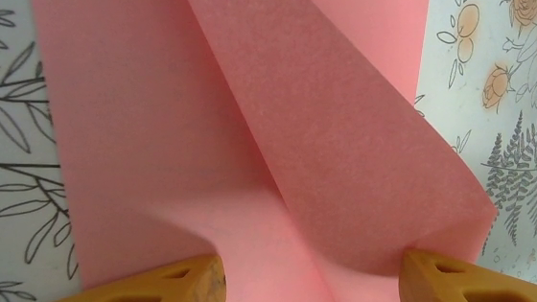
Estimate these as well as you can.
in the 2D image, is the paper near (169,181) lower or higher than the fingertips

Higher.

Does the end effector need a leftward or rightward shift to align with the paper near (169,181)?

Left.

